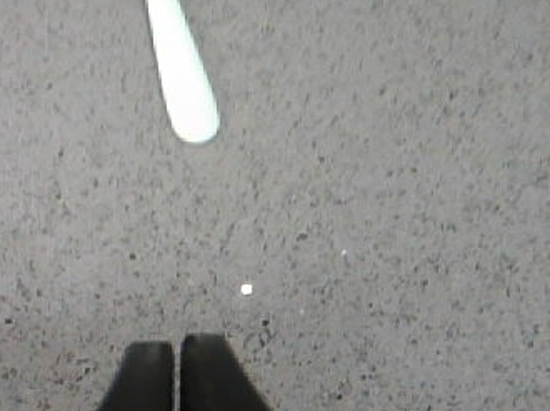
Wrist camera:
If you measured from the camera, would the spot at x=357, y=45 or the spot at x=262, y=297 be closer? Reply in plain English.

Of the spot at x=262, y=297 and the spot at x=357, y=45, the one nearer the lens is the spot at x=262, y=297.

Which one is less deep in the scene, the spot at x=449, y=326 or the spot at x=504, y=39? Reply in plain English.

Out of the spot at x=449, y=326 and the spot at x=504, y=39, closest to the camera is the spot at x=449, y=326.

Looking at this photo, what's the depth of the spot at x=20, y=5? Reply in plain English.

The spot at x=20, y=5 is at a depth of 35.9 cm.

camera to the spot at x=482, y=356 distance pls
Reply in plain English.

The z-distance from the camera to the spot at x=482, y=356 is 34.8 cm.

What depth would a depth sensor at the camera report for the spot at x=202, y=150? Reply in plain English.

Along the camera's viewing axis, the spot at x=202, y=150 is 35.4 cm out.

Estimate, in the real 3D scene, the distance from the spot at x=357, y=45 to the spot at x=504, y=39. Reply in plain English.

From the spot at x=357, y=45 to the spot at x=504, y=39 it is 7.1 cm.

